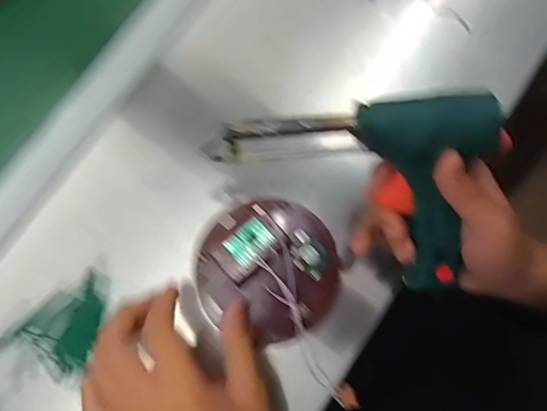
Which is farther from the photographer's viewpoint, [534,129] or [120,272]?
[534,129]

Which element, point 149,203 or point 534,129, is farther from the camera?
point 534,129

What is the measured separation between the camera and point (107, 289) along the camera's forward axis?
388 millimetres

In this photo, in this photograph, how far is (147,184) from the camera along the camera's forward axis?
0.413 meters

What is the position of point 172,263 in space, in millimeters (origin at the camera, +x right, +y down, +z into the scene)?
(-86, 50, 389)

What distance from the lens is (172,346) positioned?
296 millimetres

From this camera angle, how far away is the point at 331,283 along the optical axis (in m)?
0.381

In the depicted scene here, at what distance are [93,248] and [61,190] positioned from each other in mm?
63

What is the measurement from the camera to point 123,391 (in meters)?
0.288

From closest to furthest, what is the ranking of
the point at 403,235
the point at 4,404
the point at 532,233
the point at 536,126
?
the point at 403,235 < the point at 4,404 < the point at 536,126 < the point at 532,233

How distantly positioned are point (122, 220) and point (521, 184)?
1109 mm

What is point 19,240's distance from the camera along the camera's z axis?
0.403 meters

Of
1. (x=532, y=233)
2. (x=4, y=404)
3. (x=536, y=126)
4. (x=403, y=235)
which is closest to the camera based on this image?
(x=403, y=235)

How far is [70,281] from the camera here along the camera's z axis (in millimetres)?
392

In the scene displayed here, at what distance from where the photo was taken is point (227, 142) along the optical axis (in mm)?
294

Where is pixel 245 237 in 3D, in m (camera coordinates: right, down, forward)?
(-0.023, 0.026, 0.373)

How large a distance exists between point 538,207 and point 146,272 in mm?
1156

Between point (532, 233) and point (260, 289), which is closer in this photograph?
point (260, 289)

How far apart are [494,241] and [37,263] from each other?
36.5cm

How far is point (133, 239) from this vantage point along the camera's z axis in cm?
40.1

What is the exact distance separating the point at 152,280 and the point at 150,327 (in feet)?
0.292

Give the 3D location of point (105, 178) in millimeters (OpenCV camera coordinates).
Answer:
(-152, -24, 410)

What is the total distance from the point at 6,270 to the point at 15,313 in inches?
1.54
